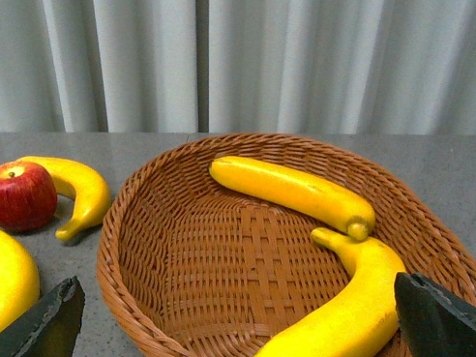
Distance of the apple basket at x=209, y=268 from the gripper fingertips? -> 235 mm
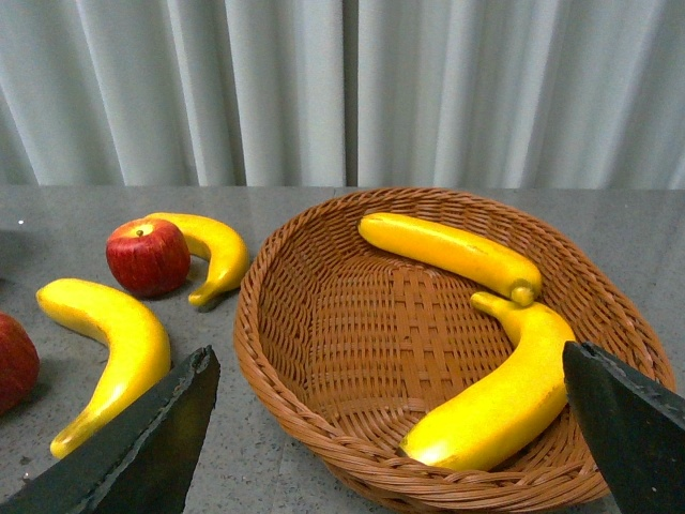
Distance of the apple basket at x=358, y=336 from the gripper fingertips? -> 235 mm
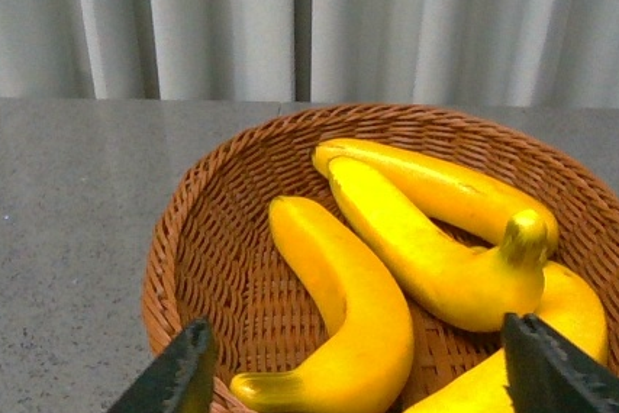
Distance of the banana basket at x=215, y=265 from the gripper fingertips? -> 240 mm
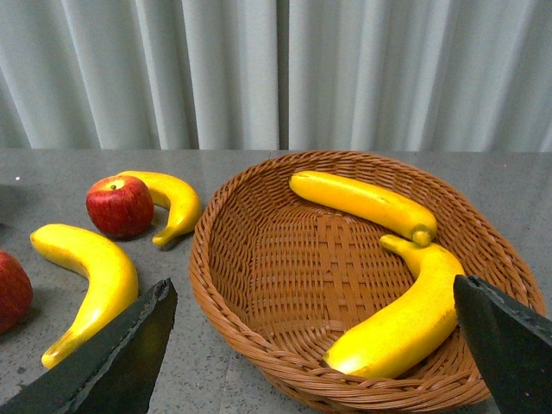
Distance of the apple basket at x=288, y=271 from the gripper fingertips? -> 235 mm
